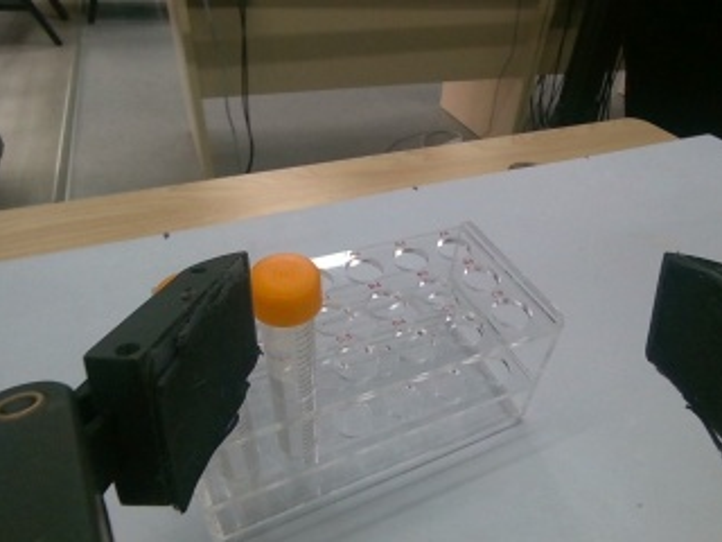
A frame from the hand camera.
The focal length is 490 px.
**I'm trying to figure out if pixel (x=258, y=118) or pixel (x=5, y=290) is closer to the camera. Which?**
Pixel (x=5, y=290)

**Let me know the depth of pixel (x=210, y=64).**
54.1 inches

**If you measured from the camera, would pixel (x=317, y=452) or pixel (x=285, y=68) be closer?**
Pixel (x=317, y=452)

**Estimate the true distance between pixel (x=301, y=443) and pixel (x=210, y=64).**
55.1 inches

